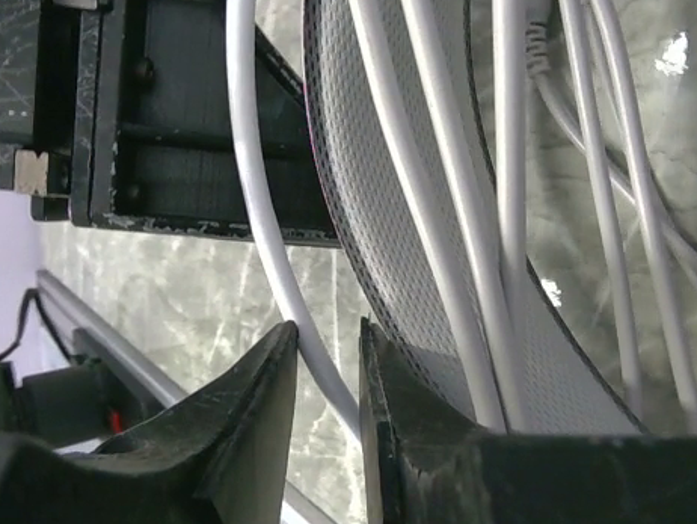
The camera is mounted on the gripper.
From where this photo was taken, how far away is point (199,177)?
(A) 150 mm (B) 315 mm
A
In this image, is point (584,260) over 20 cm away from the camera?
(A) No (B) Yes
A
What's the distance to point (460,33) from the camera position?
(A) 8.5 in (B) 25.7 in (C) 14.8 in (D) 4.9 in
D
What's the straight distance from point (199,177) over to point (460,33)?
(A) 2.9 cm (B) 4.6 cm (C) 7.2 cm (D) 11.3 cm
C
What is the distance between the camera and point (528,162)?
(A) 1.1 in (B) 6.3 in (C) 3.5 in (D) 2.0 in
B
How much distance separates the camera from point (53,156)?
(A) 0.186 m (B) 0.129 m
B
